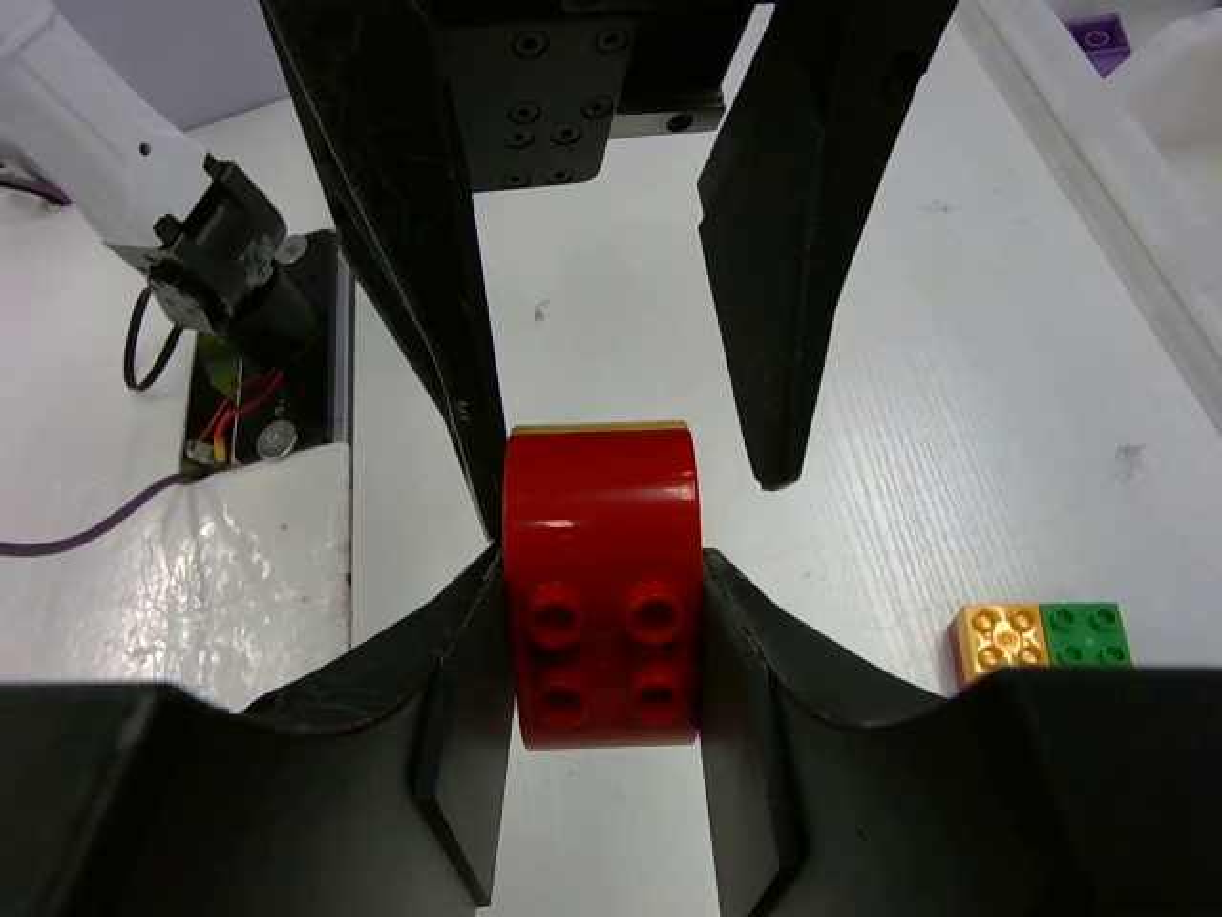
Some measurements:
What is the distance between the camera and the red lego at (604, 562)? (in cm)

roughly 12.3 centimeters

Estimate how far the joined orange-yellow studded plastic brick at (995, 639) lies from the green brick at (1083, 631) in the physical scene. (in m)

roughly 0.036 meters

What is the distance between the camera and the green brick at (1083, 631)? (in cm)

roughly 32.1 centimeters

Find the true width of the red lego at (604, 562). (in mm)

roughly 31 millimeters

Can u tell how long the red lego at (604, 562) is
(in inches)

roughly 2.2 inches

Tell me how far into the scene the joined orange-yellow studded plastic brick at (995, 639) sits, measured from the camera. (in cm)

roughly 32.8 centimeters

